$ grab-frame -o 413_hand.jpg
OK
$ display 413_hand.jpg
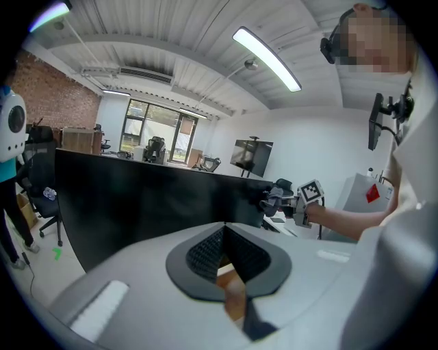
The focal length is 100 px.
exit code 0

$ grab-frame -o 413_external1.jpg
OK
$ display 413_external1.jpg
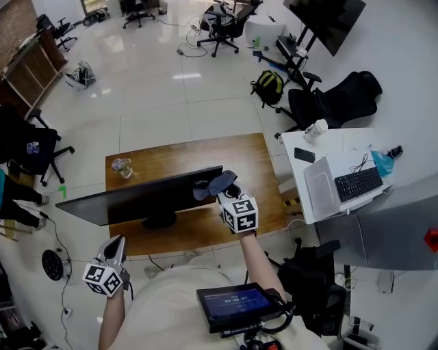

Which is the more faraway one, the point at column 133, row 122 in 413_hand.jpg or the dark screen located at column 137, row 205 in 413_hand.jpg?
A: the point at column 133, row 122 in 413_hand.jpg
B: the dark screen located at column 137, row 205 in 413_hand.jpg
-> A
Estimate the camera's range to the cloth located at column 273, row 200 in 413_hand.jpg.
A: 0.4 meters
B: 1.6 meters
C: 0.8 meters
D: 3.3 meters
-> A
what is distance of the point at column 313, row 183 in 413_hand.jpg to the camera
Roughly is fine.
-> 0.3 meters
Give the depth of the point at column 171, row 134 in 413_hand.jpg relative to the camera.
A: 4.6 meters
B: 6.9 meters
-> A
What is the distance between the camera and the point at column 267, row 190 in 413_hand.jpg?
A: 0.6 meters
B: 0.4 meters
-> B
